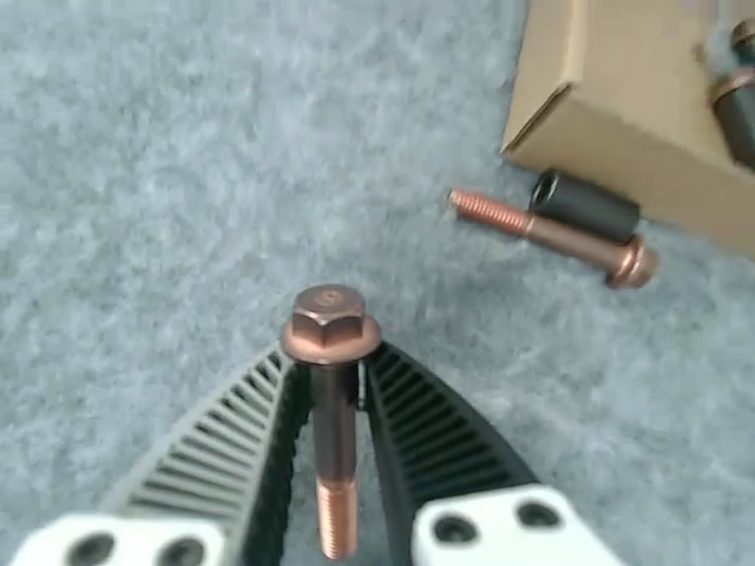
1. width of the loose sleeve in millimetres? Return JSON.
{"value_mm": 16}
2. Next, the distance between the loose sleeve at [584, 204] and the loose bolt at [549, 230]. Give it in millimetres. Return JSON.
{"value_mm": 14}
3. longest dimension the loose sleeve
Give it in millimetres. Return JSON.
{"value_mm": 37}
